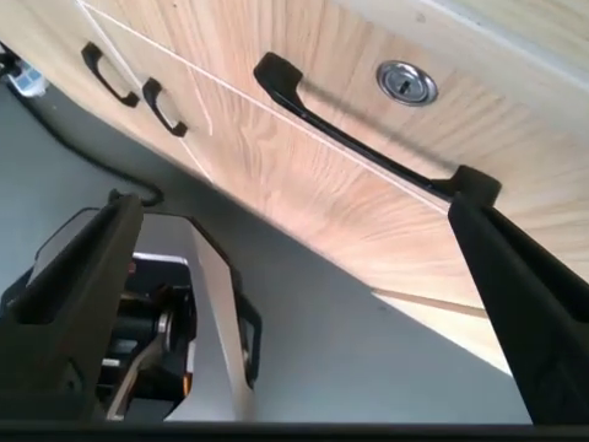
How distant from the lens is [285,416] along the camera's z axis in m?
0.887

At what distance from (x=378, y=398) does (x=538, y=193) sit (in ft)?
2.735

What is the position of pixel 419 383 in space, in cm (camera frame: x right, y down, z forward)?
(28.7, 37.7, 94.1)

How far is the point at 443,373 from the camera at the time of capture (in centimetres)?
95.4

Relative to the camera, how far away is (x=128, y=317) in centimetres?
85.3

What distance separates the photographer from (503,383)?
3.189ft

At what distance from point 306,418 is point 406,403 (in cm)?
23.3

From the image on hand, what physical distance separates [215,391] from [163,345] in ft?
0.524

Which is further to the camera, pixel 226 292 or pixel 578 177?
pixel 226 292

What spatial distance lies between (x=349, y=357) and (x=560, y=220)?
0.785 m

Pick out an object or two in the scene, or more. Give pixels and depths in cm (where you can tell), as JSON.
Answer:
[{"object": "round lock", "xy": [408, 84], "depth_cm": 17.9}, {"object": "black handle", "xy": [356, 146]}]

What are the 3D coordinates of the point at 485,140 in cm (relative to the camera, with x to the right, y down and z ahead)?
(8.6, -3.7, 18.6)

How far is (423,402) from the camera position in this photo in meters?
0.935

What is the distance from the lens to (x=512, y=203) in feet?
0.730

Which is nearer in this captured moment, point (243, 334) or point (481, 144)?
point (481, 144)

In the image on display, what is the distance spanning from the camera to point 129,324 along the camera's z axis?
0.847 metres

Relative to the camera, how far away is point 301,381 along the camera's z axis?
2.968 ft
